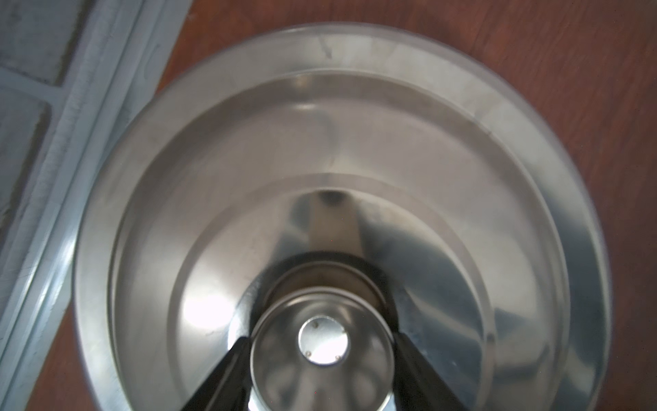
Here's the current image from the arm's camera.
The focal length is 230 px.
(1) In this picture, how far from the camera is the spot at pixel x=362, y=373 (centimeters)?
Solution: 9.5
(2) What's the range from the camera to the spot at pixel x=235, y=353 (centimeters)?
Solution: 8.0
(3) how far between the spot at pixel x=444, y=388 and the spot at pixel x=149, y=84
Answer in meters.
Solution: 0.196
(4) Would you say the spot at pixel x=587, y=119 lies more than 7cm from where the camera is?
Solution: yep
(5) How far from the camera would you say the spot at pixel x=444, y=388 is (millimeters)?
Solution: 65
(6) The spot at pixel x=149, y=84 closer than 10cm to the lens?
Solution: nope
